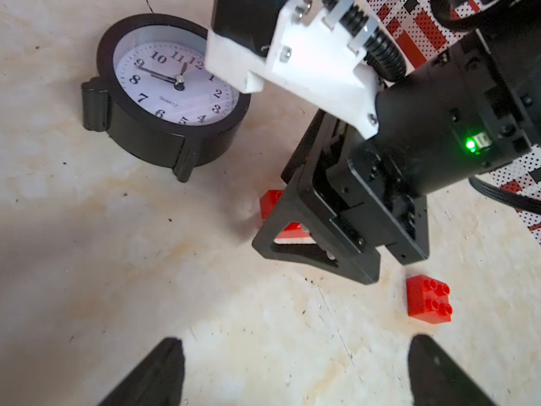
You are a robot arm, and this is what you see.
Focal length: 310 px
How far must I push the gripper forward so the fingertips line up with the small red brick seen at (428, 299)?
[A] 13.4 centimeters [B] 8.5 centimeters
[A] 13.4 centimeters
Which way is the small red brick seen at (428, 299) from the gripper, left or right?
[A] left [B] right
[B] right
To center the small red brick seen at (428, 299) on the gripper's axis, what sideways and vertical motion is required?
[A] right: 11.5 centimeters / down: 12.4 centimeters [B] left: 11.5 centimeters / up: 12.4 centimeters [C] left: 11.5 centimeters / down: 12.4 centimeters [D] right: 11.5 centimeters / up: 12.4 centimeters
[A] right: 11.5 centimeters / down: 12.4 centimeters
